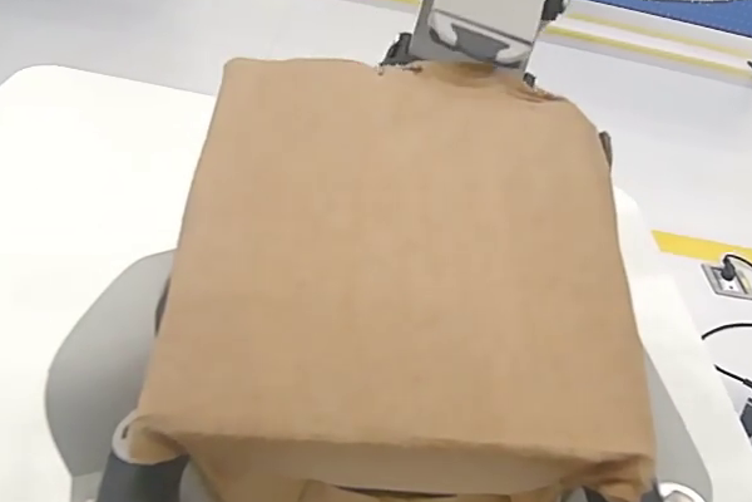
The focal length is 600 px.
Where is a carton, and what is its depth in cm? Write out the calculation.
Position in the image: (395, 283)
Endpoints: (163, 305), (644, 353)
Apparent size = √((644 − 163)² + (353 − 305)²) = 483 px
Actual size ≈ 7.1 cm
Depth = focal length × actual size / apparent size = 600 × 7.1 / 483 = 8.8 cm
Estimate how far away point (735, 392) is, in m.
1.26
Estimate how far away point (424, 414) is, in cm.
8.1
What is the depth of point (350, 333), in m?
0.09
